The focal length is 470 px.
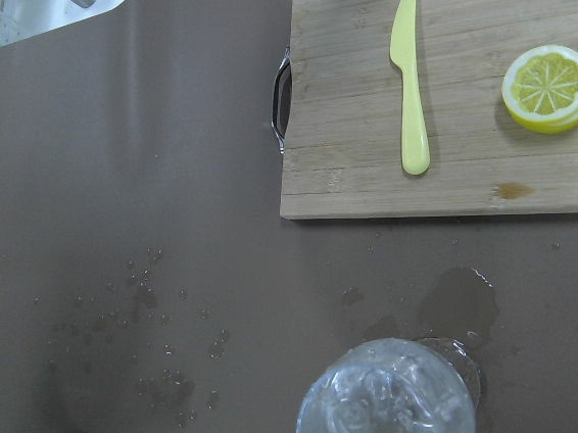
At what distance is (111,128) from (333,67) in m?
0.293

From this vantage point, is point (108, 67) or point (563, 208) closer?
point (563, 208)

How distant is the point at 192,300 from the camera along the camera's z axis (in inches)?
18.85

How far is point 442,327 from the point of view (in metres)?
0.372

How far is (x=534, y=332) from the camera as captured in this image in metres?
0.344

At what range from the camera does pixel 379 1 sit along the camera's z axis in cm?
43.0

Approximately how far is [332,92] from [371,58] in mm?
45

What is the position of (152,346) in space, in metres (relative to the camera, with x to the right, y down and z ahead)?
(-0.140, 0.134, 0.489)

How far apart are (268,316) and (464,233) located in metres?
0.189

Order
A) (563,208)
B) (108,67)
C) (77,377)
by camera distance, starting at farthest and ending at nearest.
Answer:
(108,67), (77,377), (563,208)

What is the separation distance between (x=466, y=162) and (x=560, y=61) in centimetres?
9.5

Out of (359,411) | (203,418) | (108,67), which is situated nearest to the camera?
(359,411)

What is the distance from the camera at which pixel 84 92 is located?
24.02 inches

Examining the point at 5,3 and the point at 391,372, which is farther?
the point at 5,3

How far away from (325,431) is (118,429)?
37.0 centimetres

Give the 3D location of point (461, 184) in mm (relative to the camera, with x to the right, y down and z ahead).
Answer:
(135, -25, 369)

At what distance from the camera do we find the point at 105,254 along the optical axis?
0.542 meters

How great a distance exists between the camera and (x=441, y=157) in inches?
14.94

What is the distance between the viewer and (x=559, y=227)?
349 millimetres

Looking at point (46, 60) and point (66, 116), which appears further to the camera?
point (46, 60)

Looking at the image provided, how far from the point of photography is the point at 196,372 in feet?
1.513

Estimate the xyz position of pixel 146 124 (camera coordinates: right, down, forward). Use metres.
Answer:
(-0.166, -0.108, 0.552)

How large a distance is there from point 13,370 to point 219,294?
0.987ft
